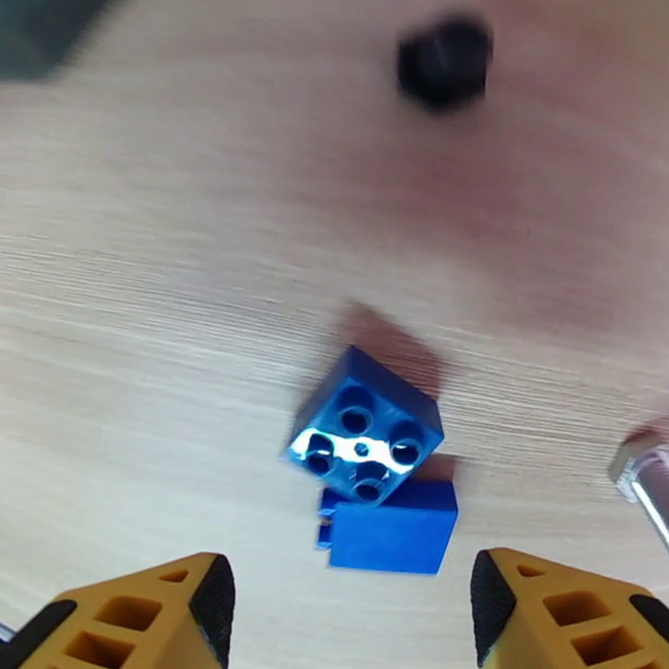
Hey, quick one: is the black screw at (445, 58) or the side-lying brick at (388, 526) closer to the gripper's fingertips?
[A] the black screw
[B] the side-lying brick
[B] the side-lying brick
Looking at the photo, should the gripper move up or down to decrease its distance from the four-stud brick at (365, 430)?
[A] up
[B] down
[A] up
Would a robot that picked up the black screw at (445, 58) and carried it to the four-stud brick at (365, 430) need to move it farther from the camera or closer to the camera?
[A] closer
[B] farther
[B] farther
